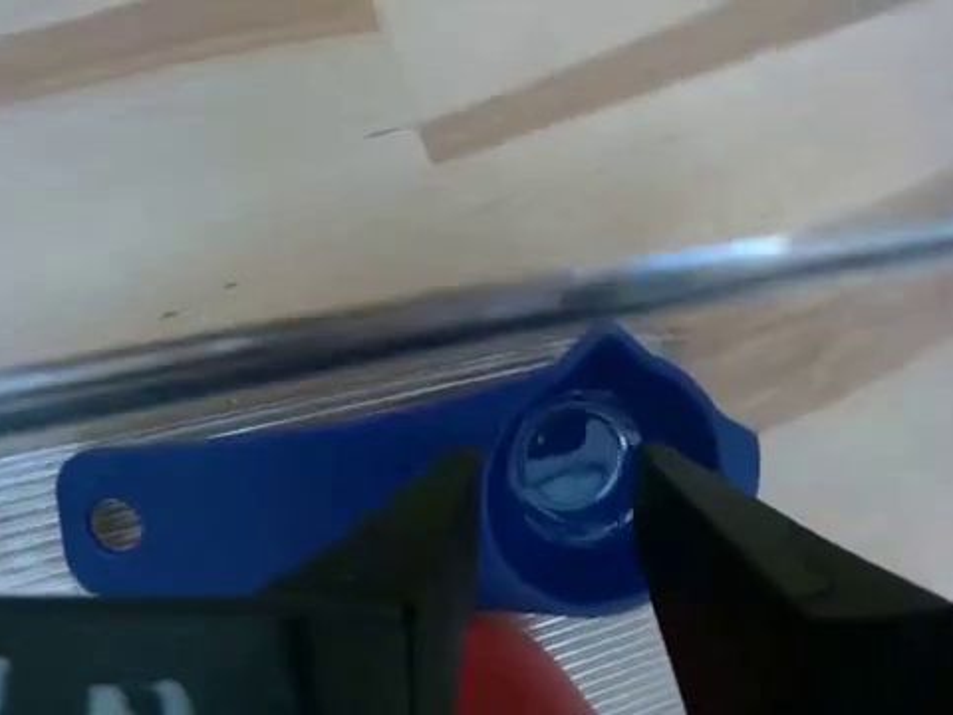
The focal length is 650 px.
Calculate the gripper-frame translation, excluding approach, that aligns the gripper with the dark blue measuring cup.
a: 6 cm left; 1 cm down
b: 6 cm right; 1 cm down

a

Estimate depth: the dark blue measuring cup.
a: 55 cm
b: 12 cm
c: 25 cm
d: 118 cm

b

